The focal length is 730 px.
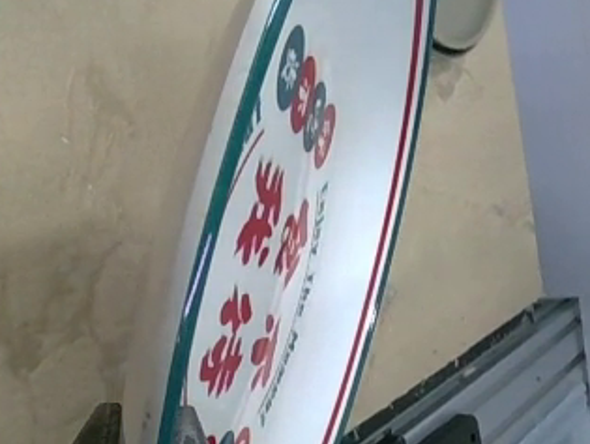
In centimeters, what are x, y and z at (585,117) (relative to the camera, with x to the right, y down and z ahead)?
(21.6, -7.7, 59.4)

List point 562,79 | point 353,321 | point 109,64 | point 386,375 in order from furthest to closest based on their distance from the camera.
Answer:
1. point 562,79
2. point 386,375
3. point 109,64
4. point 353,321

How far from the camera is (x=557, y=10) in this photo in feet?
1.93

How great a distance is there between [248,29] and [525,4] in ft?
1.81

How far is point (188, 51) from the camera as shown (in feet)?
1.08

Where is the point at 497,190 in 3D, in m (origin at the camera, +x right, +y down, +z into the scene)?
(0.143, -0.021, 0.552)

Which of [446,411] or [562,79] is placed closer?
[446,411]

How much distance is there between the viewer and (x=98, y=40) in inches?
11.44

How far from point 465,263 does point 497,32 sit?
7.08 inches

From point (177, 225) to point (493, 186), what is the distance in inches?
19.11

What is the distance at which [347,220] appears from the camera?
251 millimetres

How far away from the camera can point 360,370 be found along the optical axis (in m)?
0.26

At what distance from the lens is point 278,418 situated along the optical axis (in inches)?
9.00

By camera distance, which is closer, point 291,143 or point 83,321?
point 291,143

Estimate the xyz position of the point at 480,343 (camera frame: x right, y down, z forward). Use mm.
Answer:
(126, 85, 516)

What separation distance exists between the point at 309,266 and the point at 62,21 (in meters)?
0.14

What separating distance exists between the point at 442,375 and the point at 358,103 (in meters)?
0.29

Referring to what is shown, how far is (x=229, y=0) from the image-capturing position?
352 mm

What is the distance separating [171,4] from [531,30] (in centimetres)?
36.4

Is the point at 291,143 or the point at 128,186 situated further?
the point at 128,186

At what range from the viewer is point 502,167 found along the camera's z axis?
1.845 feet

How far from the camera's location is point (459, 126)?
516 mm

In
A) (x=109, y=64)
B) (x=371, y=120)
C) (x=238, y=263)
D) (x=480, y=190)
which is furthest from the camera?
(x=480, y=190)
